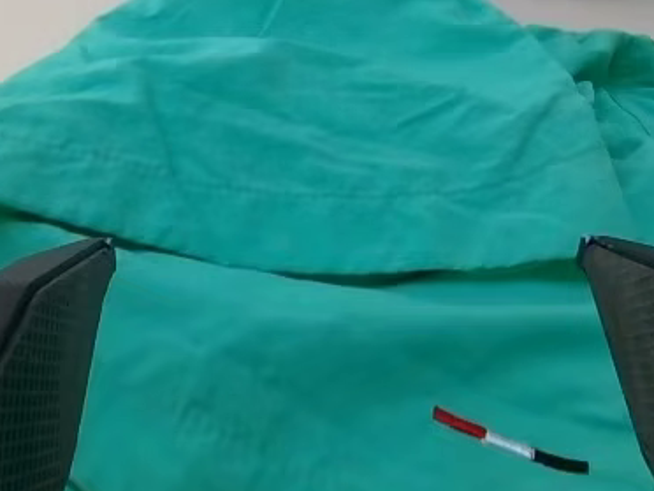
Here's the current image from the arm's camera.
1. The shorts at [336, 301] — depth in cm? A rough figure will do. Digits only.
19
2. Which sits in front relative to the camera, the surface at [317, 180] or the surface at [389, 449]?
surface at [389, 449]
3. Who's closer to the camera, the surface at [389, 27] or the surface at [41, 488]?
surface at [41, 488]
4. Range to the surface at [269, 377] in cm? A rough figure will do. Digits only.
17
5. Tell me the distance from the viewpoint to the surface at [421, 53]. (Unit: cm) A rough figure will do. Digits only.
30
6. Please report the distance between the lens and the surface at [417, 291]. (Unit: cm) A rough figure will do. Digits only.
22
7. Could you work out the distance between the surface at [417, 291] and the shorts at [336, 301] in cm? A rough figure will do. Digits only.
4
8. Say how far the surface at [269, 377] is from the surface at [421, 53]. (Unit: cm) A rough figure will do. Digits only.
18
